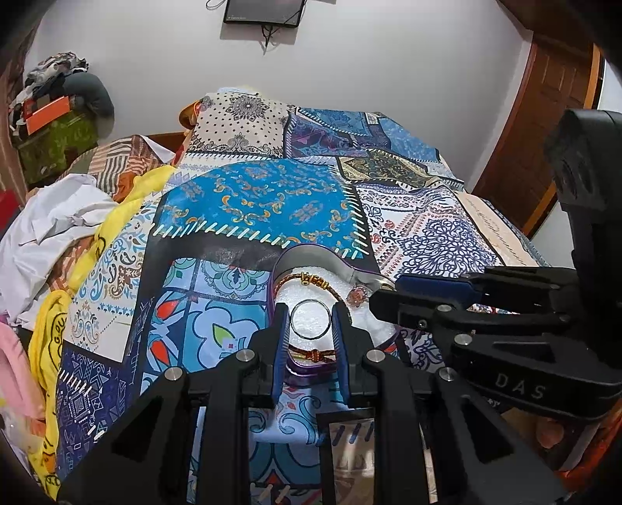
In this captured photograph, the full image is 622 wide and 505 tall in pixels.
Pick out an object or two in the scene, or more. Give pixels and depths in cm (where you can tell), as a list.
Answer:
- heart-shaped tin (307, 250): 18.2 cm
- silver ring (311, 319)

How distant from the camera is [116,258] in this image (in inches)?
6.80

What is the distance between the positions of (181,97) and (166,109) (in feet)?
0.391

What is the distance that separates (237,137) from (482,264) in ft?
1.641

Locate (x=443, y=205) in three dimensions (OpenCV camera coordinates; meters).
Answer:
(0.178, -0.061, 0.284)

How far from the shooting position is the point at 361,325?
153 millimetres

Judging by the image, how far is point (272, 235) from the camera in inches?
8.61

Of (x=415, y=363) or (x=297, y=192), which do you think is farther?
(x=297, y=192)

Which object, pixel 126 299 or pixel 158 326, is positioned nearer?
pixel 158 326

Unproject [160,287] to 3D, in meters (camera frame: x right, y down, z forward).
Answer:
(-0.121, 0.030, 0.163)

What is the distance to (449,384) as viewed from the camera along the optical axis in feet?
0.190

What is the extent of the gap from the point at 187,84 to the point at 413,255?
1.450 meters

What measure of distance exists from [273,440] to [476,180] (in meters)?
2.504

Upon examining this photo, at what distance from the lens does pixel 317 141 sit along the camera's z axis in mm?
587

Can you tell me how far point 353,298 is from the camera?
0.165 m

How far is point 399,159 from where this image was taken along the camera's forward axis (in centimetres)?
50.6

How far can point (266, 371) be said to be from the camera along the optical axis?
0.236ft

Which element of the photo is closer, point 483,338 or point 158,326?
point 483,338
